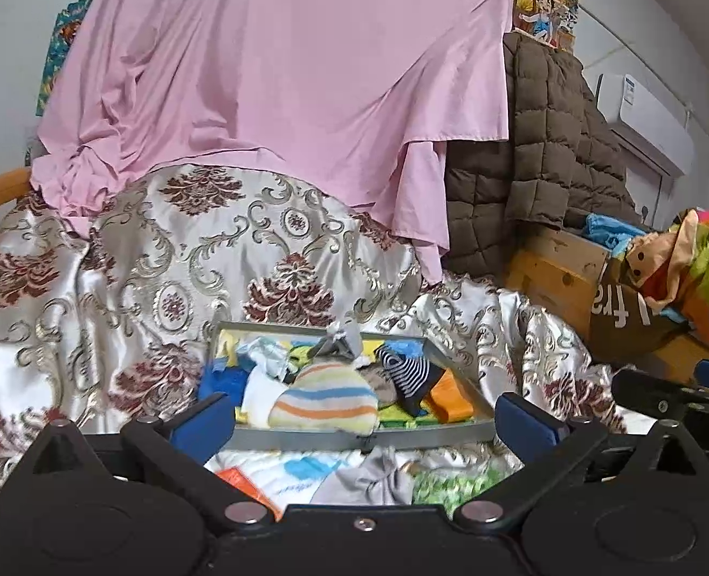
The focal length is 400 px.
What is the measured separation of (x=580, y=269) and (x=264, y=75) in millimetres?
908

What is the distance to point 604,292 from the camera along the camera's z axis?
0.612 metres

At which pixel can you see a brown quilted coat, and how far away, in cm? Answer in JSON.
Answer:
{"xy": [544, 143], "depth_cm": 77.0}

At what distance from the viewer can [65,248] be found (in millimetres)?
474

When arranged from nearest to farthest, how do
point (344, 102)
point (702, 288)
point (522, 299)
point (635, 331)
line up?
point (702, 288) < point (635, 331) < point (522, 299) < point (344, 102)

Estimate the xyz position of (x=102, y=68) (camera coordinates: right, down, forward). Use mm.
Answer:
(-688, -599, 819)

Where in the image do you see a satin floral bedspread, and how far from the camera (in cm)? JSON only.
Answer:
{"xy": [91, 305], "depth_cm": 39.7}

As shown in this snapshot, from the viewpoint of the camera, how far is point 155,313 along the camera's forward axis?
21.00 inches

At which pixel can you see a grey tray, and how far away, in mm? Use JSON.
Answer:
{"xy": [431, 434], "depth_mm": 431}

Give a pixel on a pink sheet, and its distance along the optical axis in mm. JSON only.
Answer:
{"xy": [280, 62], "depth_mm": 970}

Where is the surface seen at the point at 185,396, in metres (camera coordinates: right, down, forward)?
(-0.191, 0.120, 0.414)

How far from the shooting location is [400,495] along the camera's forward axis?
1.094 ft

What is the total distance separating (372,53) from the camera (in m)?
1.039

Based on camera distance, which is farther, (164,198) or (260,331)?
(164,198)

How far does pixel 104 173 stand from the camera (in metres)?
0.776

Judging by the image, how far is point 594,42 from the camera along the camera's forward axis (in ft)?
4.286

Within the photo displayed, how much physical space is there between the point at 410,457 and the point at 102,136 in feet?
3.339

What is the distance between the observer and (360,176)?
1103 millimetres

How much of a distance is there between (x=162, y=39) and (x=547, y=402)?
120.9cm

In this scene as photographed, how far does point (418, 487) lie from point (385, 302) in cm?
44.3

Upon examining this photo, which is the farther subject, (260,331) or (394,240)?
(394,240)
